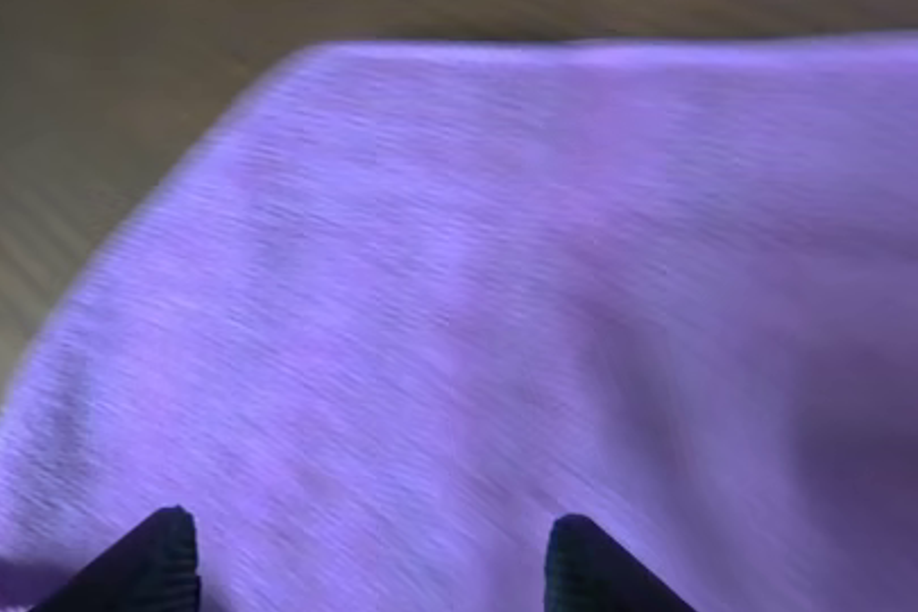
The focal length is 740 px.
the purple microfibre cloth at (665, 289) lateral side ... right
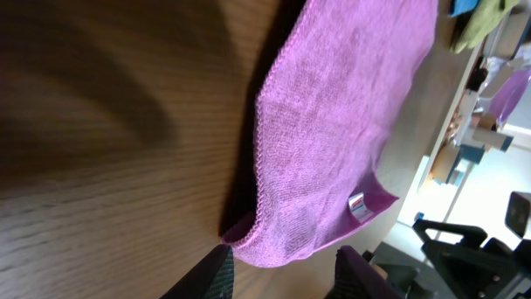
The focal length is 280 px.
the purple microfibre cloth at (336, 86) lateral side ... right
